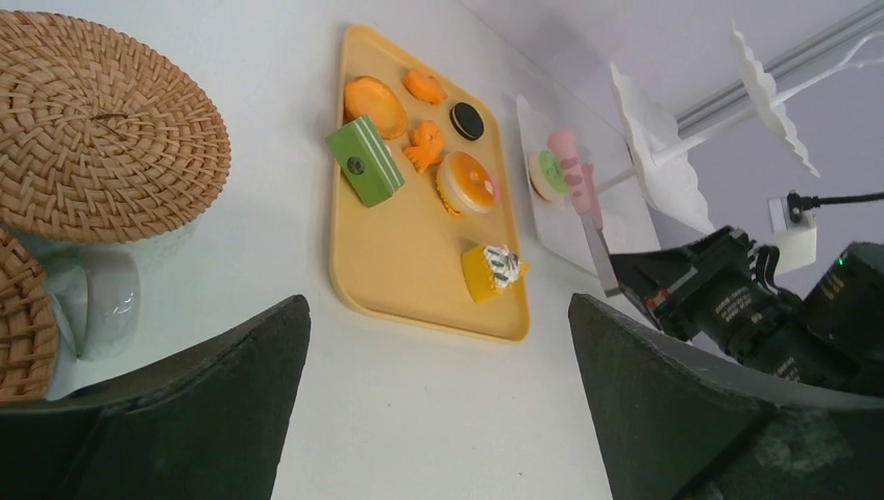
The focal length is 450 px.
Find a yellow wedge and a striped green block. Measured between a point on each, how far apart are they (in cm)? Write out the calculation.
Yellow wedge: at (486, 274), depth: about 40.5 cm
Striped green block: at (365, 160), depth: about 35.1 cm
Gap across the image: about 13.6 cm
Depth gap = 40.5 - 35.1 = 5.4 cm
Distance = sqrt(gap across the image^2 + depth gap^2) = sqrt(13.6^2 + 5.4^2) = 14.6 cm
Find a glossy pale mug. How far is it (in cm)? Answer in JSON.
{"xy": [98, 302], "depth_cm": 16.2}
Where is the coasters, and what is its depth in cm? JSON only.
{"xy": [104, 125], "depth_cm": 17.1}
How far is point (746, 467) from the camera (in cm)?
6.4
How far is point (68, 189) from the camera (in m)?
0.15
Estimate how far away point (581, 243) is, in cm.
61.9
